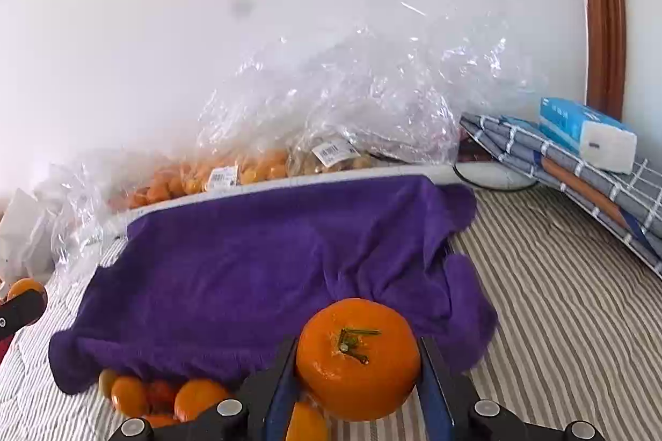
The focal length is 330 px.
Prompt: For a two-finger grasp, how wide is the flat tangerine located at (358, 366)? Answer in inches. Number only.
Response: 1.6

Prompt: Could you estimate how far the tissue pack located at (588, 132) is from the camera? Answer in inches. Number only.
Response: 11.5

Prompt: Give me the depth of the flat tangerine located at (358, 366). Answer in inches. Number only.
Response: 3.8

